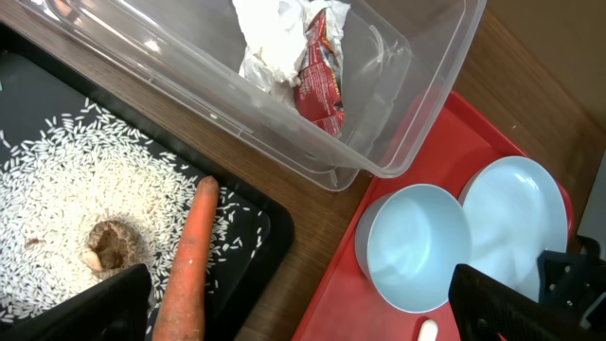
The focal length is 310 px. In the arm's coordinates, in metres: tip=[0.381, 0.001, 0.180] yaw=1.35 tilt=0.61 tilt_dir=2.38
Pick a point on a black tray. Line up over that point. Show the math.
Black tray: at (36, 77)
Where the gripper would land: (230, 221)
Error right in the image: about -0.146 m
Error up in the image: about 0.111 m
Image right, in the arm's axes = (cos(yaw), sin(yaw)) = (cos(1.35), sin(1.35)) = (0.219, 0.976)
Image up, in the arm's axes = (-sin(yaw), cos(yaw)) = (-0.976, 0.219)
Move = error right * image right + error up * image up = -0.146 * (0.219, 0.976) + 0.111 * (-0.976, 0.219) = (-0.140, -0.118) m
Target = tip + move = (0.381, 0.001) + (-0.140, -0.118) = (0.241, -0.117) m
Distance to move = sqrt((-0.140)^2 + (-0.118)^2) = 0.183 m
Lined up before moving (within 0.02 m)? 0.183 >= 0.02, so no
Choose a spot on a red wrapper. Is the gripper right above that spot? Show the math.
Red wrapper: at (318, 103)
Where the gripper would land: (230, 221)
Error right in the image: about 0.062 m
Error up in the image: about 0.099 m
Image right, in the arm's axes = (cos(yaw), sin(yaw)) = (cos(1.35), sin(1.35)) = (0.219, 0.976)
Image up, in the arm's axes = (-sin(yaw), cos(yaw)) = (-0.976, 0.219)
Move = error right * image right + error up * image up = 0.062 * (0.219, 0.976) + 0.099 * (-0.976, 0.219) = (-0.083, 0.082) m
Target = tip + move = (0.381, 0.001) + (-0.083, 0.082) = (0.298, 0.083) m
Distance to move = sqrt((-0.083)^2 + 0.082^2) = 0.117 m
Lined up (within 0.02 m)? 0.117 >= 0.02, so no
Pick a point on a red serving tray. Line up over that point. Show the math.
Red serving tray: at (350, 315)
Where the gripper would land: (230, 221)
Error right in the image: about 0.121 m
Error up in the image: about -0.099 m
Image right, in the arm's axes = (cos(yaw), sin(yaw)) = (cos(1.35), sin(1.35)) = (0.219, 0.976)
Image up, in the arm's axes = (-sin(yaw), cos(yaw)) = (-0.976, 0.219)
Move = error right * image right + error up * image up = 0.121 * (0.219, 0.976) + (-0.099) * (-0.976, 0.219) = (0.123, 0.096) m
Target = tip + move = (0.381, 0.001) + (0.123, 0.096) = (0.504, 0.097) m
Distance to move = sqrt(0.123^2 + 0.096^2) = 0.156 m
Lined up before moving (within 0.02 m)? 0.156 >= 0.02, so no
